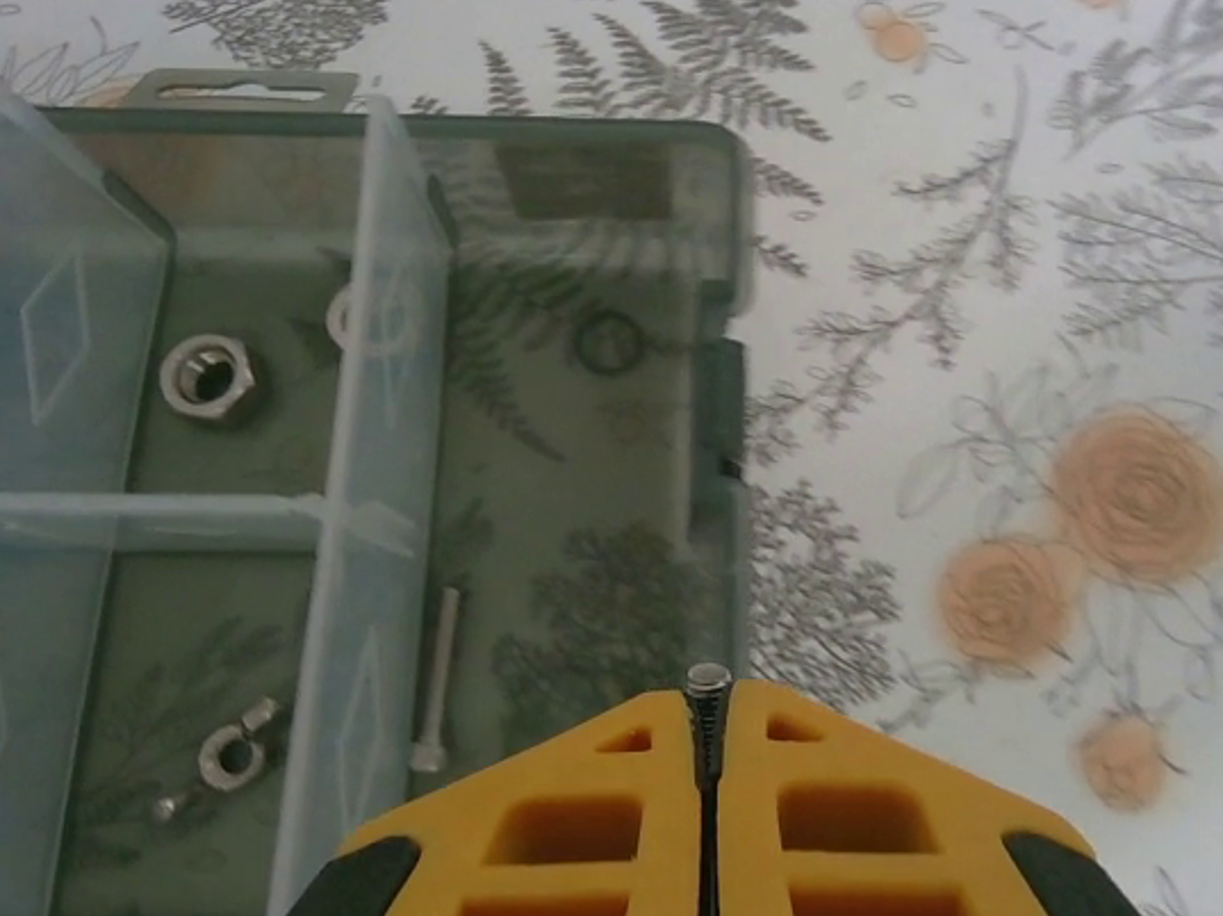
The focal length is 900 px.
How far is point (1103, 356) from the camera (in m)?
0.212
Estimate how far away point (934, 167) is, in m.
0.224
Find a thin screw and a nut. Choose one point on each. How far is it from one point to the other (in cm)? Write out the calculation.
Thin screw: at (424, 759), depth ≈ 17.6 cm
Nut: at (208, 372), depth ≈ 19.8 cm
Difference across the image ≈ 9.5 cm
Depth difference = 19.8 - 17.6 = 2.2 cm
Total distance = √(difference across the image² + depth difference²) = √(9.5² + 2.2²) = 9.8 cm
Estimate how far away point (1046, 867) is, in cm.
5.8
